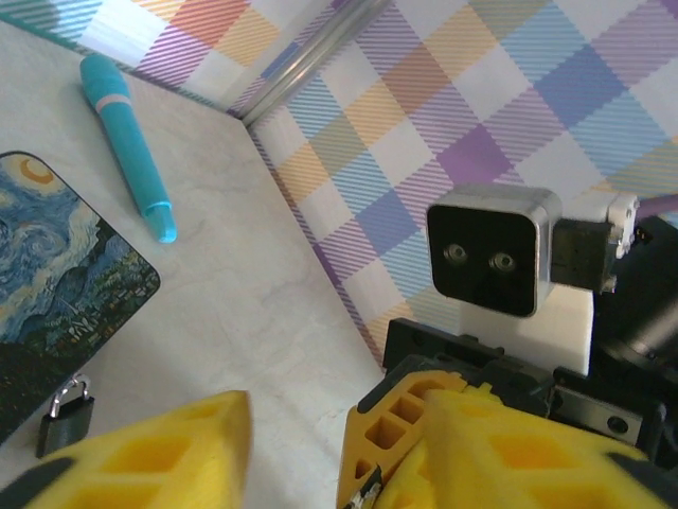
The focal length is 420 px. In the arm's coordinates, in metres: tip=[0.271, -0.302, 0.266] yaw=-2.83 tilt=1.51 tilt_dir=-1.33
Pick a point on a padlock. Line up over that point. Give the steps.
Padlock: pixel (65, 419)
Spot straight below the gripper: below the picture
Offset right in the picture ≈ -0.005 m
Offset up in the picture ≈ 0.101 m
Picture right, in the arm's axes = (cos(yaw), sin(yaw)) = (cos(-2.83), sin(-2.83)) = (-0.952, -0.307)
Picture up, in the arm's axes = (-sin(yaw), cos(yaw)) = (0.307, -0.952)
Move = offset right * picture right + offset up * picture up = -0.005 * (-0.952, -0.307) + 0.101 * (0.307, -0.952) = (0.036, -0.095) m
Target = tip + move = (0.271, -0.302) + (0.036, -0.095) = (0.307, -0.397) m
Distance to move = sqrt(0.036^2 + (-0.095)^2) = 0.102 m
Lined up before moving (within 0.02 m)? 0.102 >= 0.02, so no
